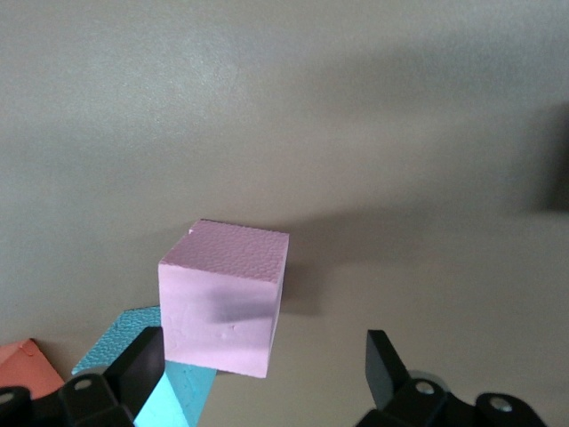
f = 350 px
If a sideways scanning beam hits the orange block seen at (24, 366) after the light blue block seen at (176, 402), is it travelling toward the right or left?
Left.

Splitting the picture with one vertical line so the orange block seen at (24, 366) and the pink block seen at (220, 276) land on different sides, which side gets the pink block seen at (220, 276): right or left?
Right.

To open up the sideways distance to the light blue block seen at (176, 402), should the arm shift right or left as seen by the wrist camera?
Right.

